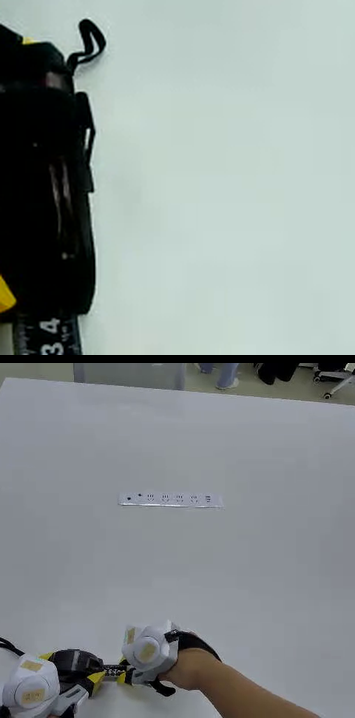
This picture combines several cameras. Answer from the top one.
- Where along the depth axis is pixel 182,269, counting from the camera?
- 15.8 centimetres
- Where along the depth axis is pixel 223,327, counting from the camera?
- 14.2 centimetres
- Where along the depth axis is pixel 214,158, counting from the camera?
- 20.6 centimetres
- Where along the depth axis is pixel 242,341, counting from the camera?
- 13.9 centimetres
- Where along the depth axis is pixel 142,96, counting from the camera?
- 24.0 centimetres
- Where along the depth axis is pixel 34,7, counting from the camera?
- 34.6 centimetres
